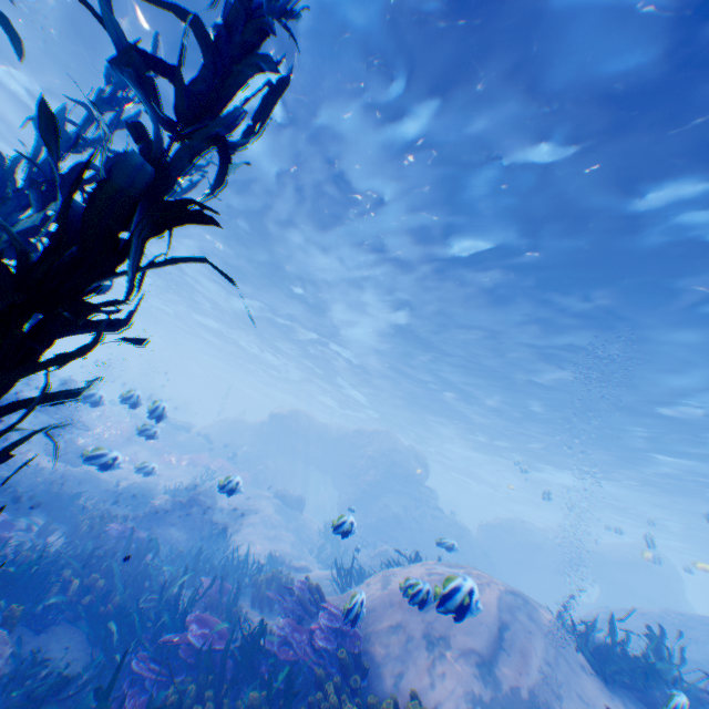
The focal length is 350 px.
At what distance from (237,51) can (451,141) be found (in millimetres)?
8378

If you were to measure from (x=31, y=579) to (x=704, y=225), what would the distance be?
15642mm

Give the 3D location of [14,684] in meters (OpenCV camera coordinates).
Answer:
(-4.59, 4.46, 4.80)

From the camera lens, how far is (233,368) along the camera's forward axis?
48.2m

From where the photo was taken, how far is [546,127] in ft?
26.0

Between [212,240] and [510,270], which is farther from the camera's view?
[212,240]

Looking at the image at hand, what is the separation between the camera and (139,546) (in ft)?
29.0

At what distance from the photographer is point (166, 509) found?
42.5 feet

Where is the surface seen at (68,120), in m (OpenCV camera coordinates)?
(-3.56, -2.91, 4.40)

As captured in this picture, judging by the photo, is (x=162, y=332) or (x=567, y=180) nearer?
(x=567, y=180)

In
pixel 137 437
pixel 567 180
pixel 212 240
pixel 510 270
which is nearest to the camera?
pixel 567 180

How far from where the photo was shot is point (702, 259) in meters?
9.09

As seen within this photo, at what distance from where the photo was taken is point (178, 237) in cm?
2020

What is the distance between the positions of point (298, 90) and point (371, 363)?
58.3 ft

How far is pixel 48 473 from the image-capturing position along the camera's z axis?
12695 mm

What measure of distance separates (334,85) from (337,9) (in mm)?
1561

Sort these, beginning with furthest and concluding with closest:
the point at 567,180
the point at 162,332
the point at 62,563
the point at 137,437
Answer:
the point at 162,332, the point at 137,437, the point at 567,180, the point at 62,563

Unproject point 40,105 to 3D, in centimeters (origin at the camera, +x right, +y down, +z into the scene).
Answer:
(-133, -106, 150)

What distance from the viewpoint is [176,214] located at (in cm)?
156

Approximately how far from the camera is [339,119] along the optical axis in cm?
978

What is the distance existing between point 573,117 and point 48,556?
550 inches

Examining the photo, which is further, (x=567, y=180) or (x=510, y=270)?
(x=510, y=270)

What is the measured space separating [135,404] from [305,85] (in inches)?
376
